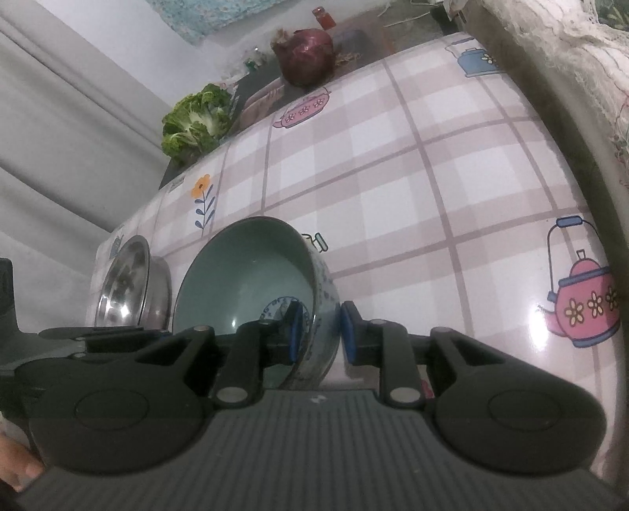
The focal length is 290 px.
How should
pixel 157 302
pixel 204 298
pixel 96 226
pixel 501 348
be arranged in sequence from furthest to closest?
pixel 96 226 → pixel 157 302 → pixel 204 298 → pixel 501 348

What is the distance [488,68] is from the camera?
0.632ft

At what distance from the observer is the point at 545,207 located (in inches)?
5.28

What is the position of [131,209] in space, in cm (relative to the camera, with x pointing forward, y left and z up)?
(133.0, 99.2, 16.0)

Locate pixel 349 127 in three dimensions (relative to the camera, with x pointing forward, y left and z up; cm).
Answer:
(24.7, -2.7, 9.9)

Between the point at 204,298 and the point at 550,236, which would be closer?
the point at 550,236

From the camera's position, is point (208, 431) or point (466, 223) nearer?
point (208, 431)

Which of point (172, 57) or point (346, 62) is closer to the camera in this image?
point (346, 62)

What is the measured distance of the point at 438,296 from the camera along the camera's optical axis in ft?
0.489

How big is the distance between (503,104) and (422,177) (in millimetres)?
94

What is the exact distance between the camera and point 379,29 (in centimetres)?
39.6

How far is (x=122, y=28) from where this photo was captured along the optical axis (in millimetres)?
1053

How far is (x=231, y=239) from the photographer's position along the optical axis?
17.7 centimetres

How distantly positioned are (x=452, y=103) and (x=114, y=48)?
1715 millimetres

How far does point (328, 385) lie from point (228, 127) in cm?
48.7

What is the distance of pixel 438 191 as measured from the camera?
17.5 centimetres

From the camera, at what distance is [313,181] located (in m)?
0.241

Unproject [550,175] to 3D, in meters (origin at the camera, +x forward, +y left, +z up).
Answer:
(0.139, -0.146, 0.041)

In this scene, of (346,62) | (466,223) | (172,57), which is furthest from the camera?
(172,57)

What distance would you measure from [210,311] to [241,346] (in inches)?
4.41

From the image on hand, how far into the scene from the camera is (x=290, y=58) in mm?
362

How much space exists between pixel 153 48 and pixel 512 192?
1922 mm

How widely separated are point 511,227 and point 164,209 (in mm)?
419
